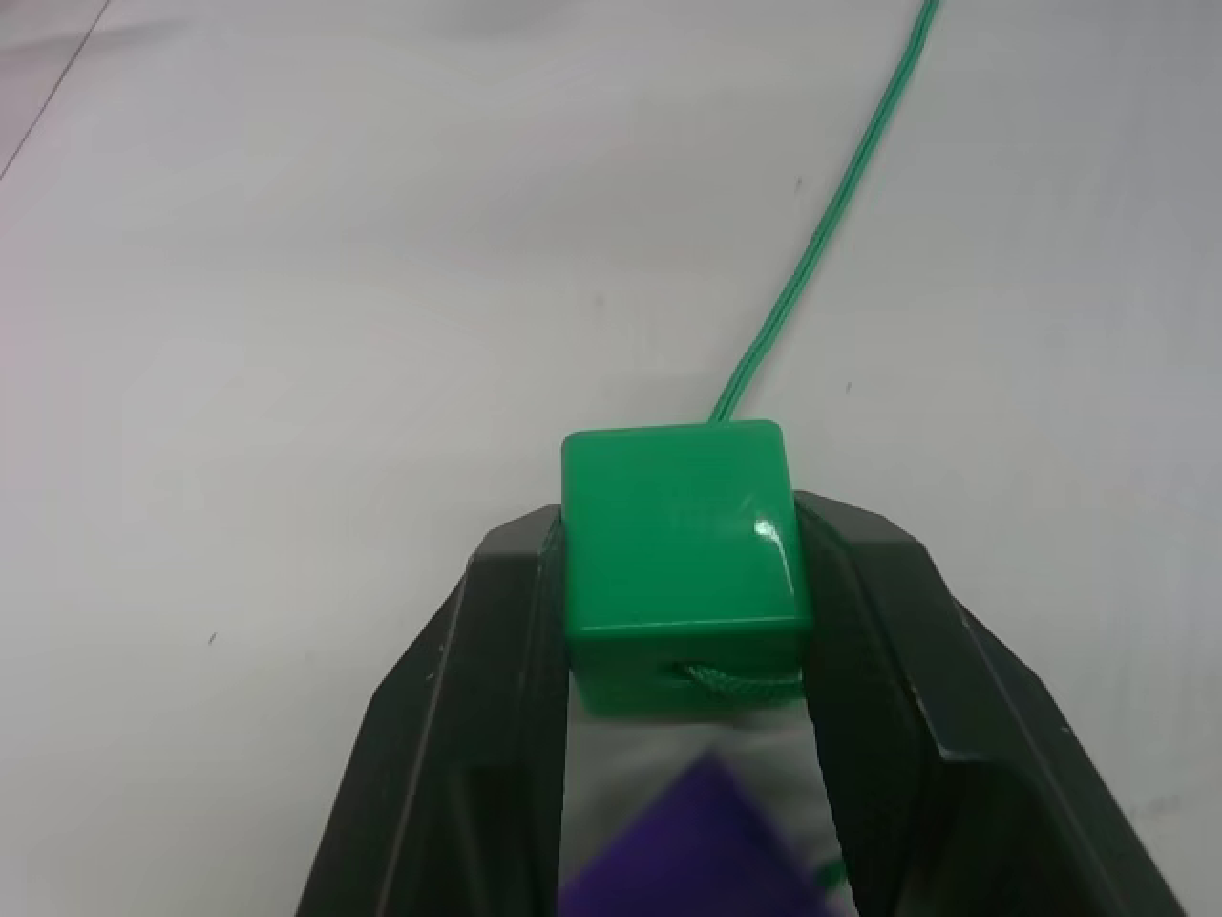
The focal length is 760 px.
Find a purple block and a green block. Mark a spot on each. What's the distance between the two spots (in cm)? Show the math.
Purple block: pixel (699, 849), depth ≈ 9.0 cm
Green block: pixel (676, 554), depth ≈ 8.5 cm
Difference across the image ≈ 3.6 cm
Depth difference = 9.0 − 8.5 = 0.5 cm
Total distance = √(difference across the image² + depth difference²) = √(3.6² + 0.5²) = 3.6 cm
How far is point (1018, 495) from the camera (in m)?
0.110
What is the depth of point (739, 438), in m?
0.092
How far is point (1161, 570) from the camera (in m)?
0.103
